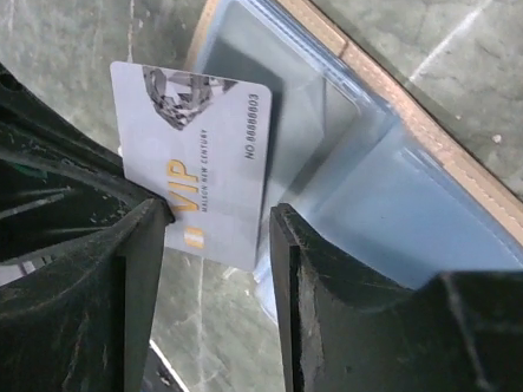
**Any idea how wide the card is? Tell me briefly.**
2.1 in, roughly.

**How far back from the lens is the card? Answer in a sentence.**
The card sits about 6.4 in away.

